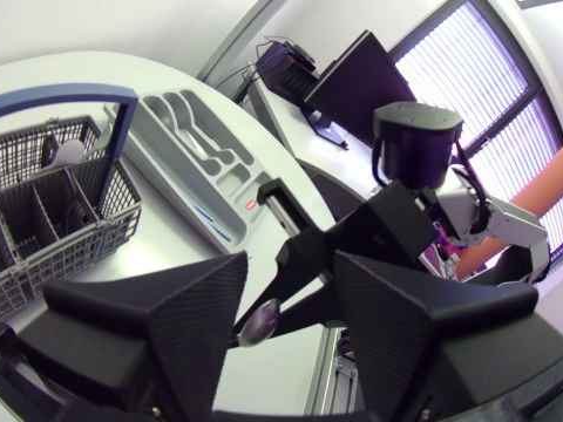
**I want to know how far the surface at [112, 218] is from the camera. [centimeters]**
The surface at [112, 218] is at a depth of 22.4 cm.

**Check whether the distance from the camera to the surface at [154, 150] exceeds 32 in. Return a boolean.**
False

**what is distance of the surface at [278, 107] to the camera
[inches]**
Looking through the camera, the surface at [278, 107] is about 45.8 in away.

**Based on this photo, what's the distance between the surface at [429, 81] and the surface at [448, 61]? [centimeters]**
The real-world distance between the surface at [429, 81] and the surface at [448, 61] is approximately 28.8 cm.

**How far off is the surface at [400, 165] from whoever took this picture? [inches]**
The surface at [400, 165] has a depth from the camera of 6.8 in.

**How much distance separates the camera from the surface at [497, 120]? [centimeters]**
The camera sees the surface at [497, 120] at a depth of 182.3 cm.

